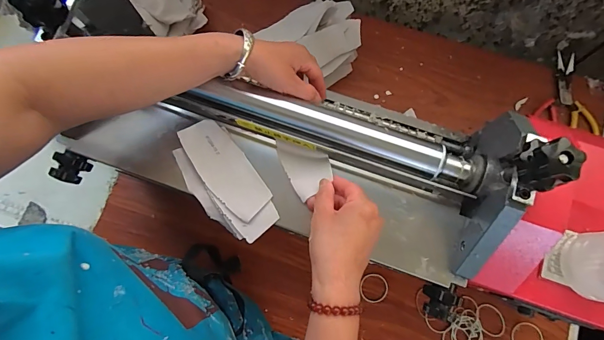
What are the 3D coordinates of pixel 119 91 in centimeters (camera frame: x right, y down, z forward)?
(-18.0, -7.8, 34.3)

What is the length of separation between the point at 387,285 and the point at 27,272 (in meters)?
0.506

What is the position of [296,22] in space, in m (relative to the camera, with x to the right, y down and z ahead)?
(-0.009, -0.260, 0.610)

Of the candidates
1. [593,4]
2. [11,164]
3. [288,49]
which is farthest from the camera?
[593,4]

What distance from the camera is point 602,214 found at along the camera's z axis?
407 mm

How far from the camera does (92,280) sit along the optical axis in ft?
0.823

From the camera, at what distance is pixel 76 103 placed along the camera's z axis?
1.068 feet

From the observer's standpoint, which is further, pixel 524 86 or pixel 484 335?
pixel 524 86

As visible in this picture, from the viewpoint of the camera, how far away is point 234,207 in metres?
0.417

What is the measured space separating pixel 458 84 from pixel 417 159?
13.38 inches

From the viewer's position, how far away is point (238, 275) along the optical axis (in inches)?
23.98

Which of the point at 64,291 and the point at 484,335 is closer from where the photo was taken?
the point at 64,291

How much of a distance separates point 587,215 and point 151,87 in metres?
0.516

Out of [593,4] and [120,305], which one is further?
[593,4]

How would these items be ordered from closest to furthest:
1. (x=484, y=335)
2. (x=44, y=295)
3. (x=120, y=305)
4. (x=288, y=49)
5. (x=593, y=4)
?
(x=44, y=295)
(x=120, y=305)
(x=288, y=49)
(x=484, y=335)
(x=593, y=4)

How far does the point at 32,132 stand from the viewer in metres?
0.316

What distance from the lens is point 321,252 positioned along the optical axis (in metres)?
0.327

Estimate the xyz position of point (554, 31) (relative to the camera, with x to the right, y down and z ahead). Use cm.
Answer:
(52.5, -28.8, 72.1)

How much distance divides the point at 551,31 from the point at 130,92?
2.662ft

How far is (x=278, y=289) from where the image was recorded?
588 millimetres

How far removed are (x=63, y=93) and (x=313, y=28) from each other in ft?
1.316

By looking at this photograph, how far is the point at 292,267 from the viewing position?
23.28 inches

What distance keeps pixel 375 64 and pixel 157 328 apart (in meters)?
0.579
